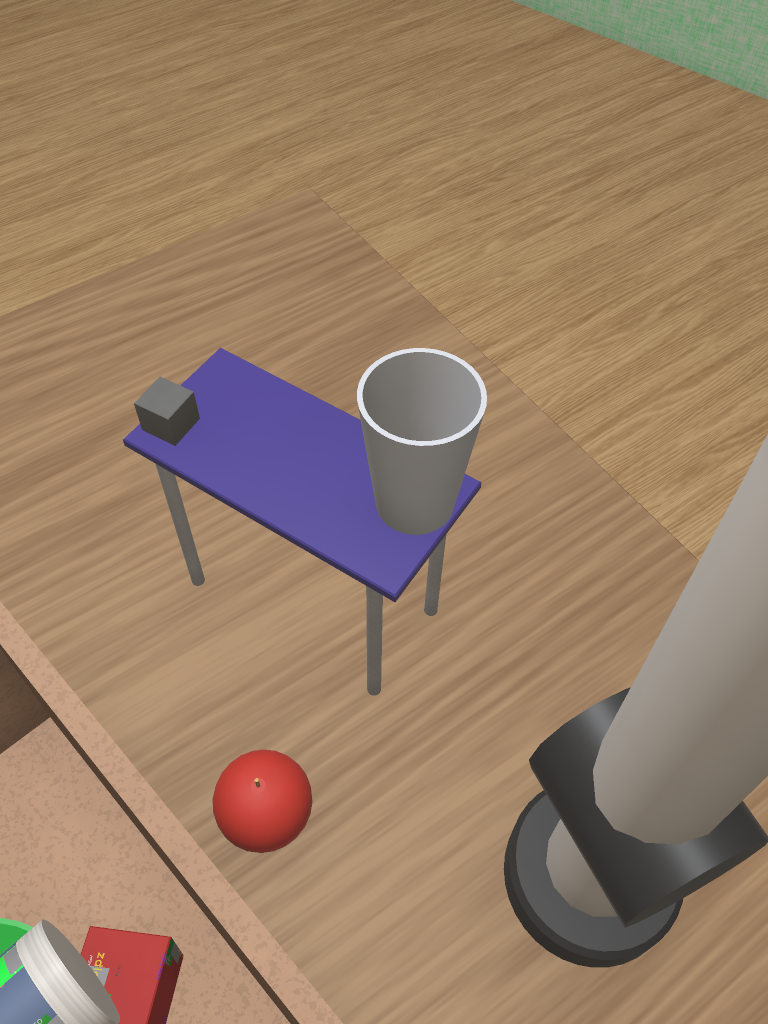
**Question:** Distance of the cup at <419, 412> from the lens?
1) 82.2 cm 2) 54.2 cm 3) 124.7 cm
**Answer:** 2) 54.2 cm

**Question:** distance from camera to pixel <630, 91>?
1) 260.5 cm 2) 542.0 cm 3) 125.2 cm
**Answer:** 1) 260.5 cm

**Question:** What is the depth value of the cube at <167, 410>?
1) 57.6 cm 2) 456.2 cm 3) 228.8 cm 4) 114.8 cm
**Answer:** 1) 57.6 cm

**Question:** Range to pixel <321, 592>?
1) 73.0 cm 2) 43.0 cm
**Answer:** 1) 73.0 cm

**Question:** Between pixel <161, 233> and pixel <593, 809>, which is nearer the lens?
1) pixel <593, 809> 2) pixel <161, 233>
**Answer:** 1) pixel <593, 809>

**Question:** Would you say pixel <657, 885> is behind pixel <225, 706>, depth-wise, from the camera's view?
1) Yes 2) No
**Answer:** 2) No

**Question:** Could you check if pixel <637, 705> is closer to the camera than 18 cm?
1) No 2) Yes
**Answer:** 1) No

